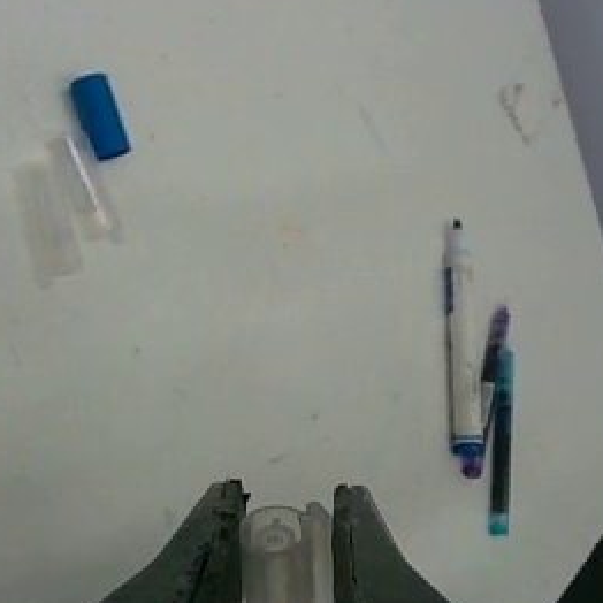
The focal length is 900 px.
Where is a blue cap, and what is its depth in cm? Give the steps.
Location: (95, 104)
Edge pixels: (85, 78), (112, 156)
Size in the image = √((112 − 85)² + (156 − 78)²) = 83 px
True size ≈ 3.1 cm
Depth = focal length × true size / size in the image = 900 × 3.1 / 83 = 33.6 cm
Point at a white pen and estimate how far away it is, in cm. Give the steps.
Location: (459, 261)
Edge pixels: (457, 221), (469, 477)
Size in the image = √((469 − 457)² + (477 − 221)²) = 256 px
True size ≈ 14.8 cm
Depth = focal length × true size / size in the image = 900 × 14.8 / 256 = 52.0 cm
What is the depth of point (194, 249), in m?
0.380
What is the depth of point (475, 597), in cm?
48.0
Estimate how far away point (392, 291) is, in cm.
47.8
